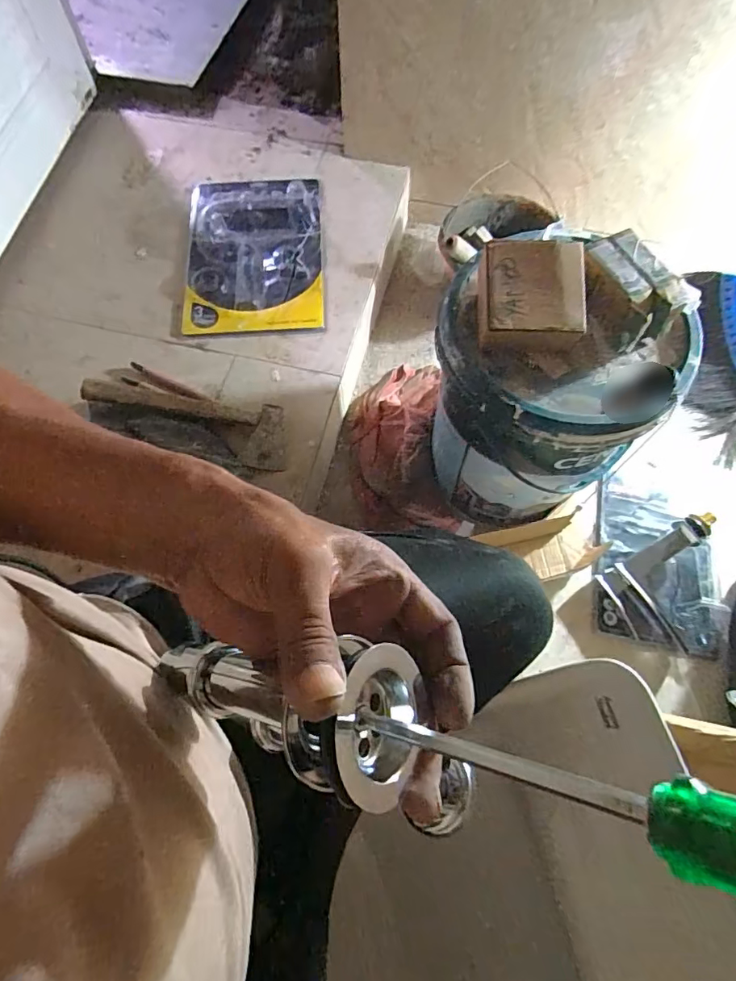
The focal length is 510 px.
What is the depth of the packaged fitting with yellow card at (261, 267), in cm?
99.1
